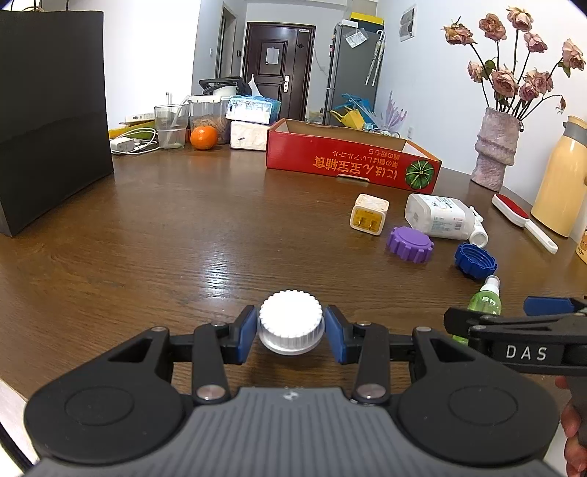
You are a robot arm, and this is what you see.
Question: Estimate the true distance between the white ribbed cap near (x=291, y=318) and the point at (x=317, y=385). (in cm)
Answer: 4.7 cm.

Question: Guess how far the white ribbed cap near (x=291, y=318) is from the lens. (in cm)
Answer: 14.7 cm.

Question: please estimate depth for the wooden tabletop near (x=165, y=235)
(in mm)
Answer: 270 mm.

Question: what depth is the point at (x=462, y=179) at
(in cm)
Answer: 68.3 cm.

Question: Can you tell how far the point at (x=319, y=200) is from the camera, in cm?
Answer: 38.8 cm.

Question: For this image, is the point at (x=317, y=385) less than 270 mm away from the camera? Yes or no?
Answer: Yes.

